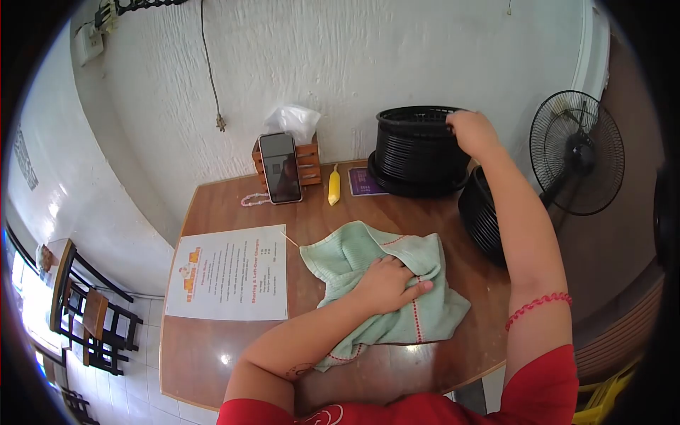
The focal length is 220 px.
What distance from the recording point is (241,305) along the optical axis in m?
0.352

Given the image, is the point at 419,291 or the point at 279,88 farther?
the point at 279,88

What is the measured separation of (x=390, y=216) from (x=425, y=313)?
23.5 cm

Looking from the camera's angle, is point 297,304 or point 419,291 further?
point 297,304

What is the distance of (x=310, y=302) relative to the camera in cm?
36.0

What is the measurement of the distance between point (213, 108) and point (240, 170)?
212mm

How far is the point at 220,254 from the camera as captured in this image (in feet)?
1.385

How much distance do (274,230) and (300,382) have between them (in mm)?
315

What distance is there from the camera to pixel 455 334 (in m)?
0.300

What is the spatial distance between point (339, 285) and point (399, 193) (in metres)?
0.282

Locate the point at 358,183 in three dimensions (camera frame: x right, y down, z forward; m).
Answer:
(0.047, -0.081, 0.535)

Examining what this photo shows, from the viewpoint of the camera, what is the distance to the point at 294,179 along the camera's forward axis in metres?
0.475

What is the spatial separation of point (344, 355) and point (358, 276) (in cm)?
13.7

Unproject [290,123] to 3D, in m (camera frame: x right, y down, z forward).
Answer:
(-0.101, -0.191, 0.410)

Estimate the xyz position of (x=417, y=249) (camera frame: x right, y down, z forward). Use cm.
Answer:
(12.6, 5.4, 33.5)

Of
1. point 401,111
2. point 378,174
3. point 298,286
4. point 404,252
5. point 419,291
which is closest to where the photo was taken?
point 419,291

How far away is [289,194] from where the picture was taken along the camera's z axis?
49.0cm

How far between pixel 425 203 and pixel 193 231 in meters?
0.585

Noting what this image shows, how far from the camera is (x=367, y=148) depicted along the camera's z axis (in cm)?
58.7

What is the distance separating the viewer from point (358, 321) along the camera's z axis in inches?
11.22

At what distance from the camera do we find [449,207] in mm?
487

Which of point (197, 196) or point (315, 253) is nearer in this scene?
point (315, 253)

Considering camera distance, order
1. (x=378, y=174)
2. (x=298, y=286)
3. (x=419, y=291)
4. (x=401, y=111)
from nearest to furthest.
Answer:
(x=419, y=291) < (x=298, y=286) < (x=401, y=111) < (x=378, y=174)
